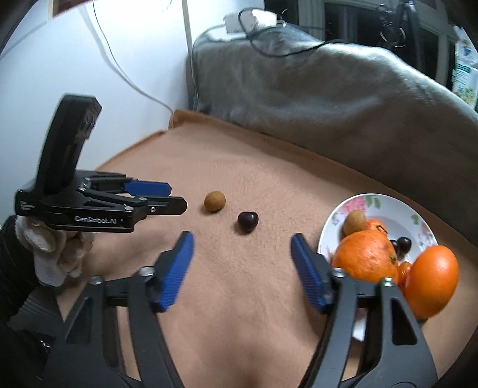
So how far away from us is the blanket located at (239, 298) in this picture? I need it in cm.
15.1
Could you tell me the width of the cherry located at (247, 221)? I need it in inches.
0.9
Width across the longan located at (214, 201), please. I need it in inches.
1.1
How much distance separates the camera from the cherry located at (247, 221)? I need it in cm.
20.0
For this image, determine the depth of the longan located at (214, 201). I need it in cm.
22.3
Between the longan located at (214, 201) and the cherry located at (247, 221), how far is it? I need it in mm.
50
